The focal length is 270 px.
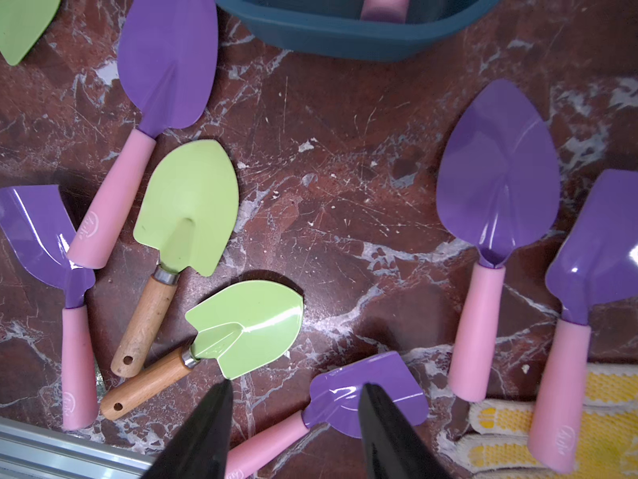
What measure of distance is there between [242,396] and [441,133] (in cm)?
26.6

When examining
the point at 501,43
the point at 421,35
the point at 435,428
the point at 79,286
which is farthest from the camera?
the point at 435,428

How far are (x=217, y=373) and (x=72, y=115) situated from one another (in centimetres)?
23.6

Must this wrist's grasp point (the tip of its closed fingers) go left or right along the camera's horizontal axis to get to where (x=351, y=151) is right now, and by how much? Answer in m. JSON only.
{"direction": "right", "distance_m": 0.031}

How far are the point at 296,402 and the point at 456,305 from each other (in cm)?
16.1

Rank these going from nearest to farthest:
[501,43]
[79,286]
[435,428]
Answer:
[501,43]
[79,286]
[435,428]

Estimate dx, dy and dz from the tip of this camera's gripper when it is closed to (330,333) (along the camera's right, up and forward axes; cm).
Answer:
(1.7, -2.4, 13.8)

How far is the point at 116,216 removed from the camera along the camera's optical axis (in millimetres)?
186

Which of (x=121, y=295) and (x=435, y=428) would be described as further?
(x=435, y=428)

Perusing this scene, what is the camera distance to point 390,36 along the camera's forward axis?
0.128m

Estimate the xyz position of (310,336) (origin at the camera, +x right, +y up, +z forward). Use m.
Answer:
(-0.009, -0.078, 0.233)

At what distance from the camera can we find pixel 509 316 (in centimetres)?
22.7

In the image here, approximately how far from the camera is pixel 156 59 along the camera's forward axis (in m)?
0.182

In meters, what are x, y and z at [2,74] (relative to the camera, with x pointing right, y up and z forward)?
(-0.251, 0.122, 0.190)

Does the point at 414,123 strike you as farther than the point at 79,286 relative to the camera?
No

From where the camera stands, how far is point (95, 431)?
0.260 meters

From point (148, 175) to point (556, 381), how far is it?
13.50 inches

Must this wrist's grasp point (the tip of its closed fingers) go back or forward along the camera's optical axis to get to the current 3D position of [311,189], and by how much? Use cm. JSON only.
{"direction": "forward", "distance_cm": 11.2}

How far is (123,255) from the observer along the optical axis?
0.722 ft

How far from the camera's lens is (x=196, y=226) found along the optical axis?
21.1cm

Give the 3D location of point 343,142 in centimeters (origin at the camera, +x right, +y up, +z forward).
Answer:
(1.7, 6.6, 20.0)

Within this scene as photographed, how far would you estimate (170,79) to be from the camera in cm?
18.6

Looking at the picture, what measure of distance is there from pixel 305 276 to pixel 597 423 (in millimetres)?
255

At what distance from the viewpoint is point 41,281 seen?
22.6cm

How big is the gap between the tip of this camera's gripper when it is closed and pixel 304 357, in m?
0.151

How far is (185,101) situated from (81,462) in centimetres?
36.8

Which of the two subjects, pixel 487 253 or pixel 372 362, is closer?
pixel 487 253
